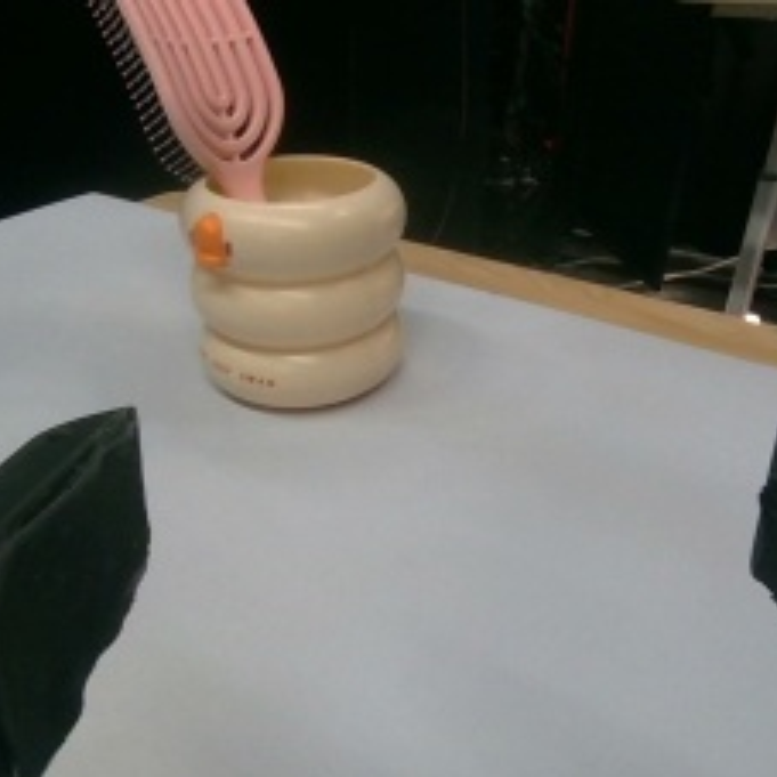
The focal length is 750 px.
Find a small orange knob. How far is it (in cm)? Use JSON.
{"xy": [207, 231], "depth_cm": 30.7}
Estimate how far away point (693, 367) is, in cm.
38.7
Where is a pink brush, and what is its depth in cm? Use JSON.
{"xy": [196, 53], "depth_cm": 32.2}
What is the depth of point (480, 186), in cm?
173.2
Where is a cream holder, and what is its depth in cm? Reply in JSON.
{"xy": [299, 275], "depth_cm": 31.3}
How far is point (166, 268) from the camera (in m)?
0.511
